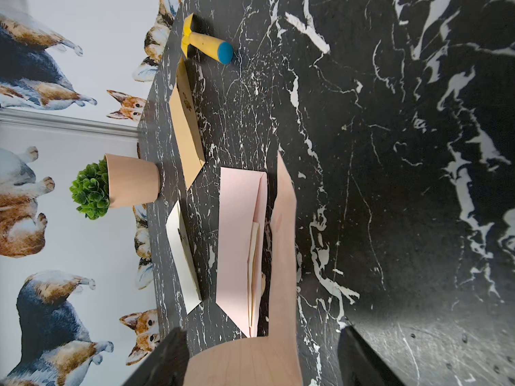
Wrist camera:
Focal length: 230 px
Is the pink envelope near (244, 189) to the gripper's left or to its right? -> left
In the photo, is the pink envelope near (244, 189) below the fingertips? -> no
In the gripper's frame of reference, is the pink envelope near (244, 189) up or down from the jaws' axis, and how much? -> 33 millimeters down
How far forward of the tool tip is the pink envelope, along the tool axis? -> roughly 229 millimeters
